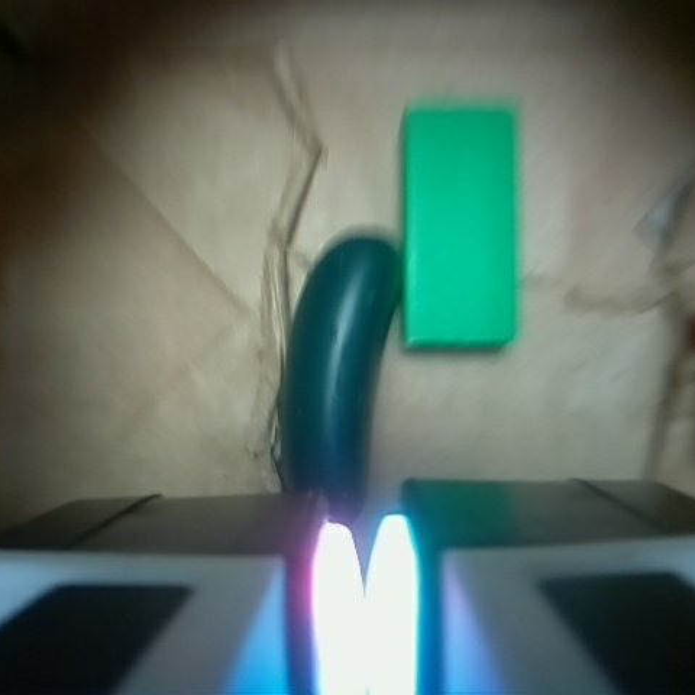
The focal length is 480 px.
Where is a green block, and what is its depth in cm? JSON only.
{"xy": [459, 145], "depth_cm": 12.0}
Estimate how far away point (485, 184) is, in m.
0.119
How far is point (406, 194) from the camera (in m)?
0.121
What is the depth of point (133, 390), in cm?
13.7
